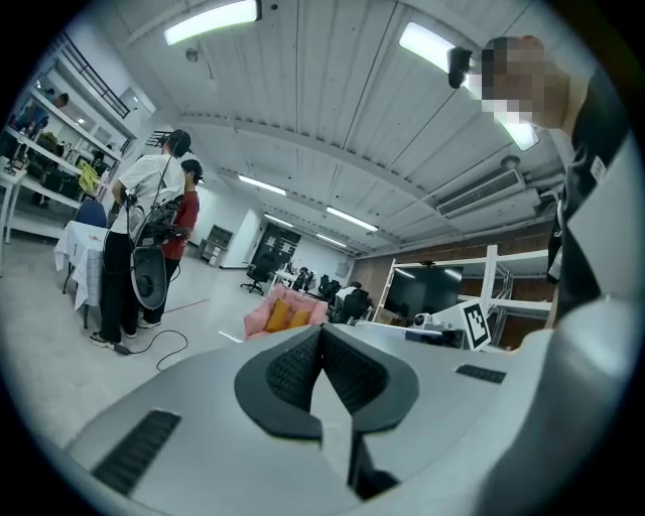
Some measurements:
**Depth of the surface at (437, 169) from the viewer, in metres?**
1.52 meters, roughly.

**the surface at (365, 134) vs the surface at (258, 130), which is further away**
The surface at (258, 130) is further away.

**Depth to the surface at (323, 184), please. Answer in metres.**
About 3.04 meters from the camera.

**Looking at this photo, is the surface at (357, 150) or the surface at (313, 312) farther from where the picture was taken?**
The farther one is the surface at (357, 150).

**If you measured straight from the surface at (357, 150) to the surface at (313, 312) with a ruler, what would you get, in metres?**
Approximately 2.14 meters.

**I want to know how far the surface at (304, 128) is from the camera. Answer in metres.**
Depth: 1.78 meters.

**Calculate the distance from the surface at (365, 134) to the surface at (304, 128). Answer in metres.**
0.85 meters or so.

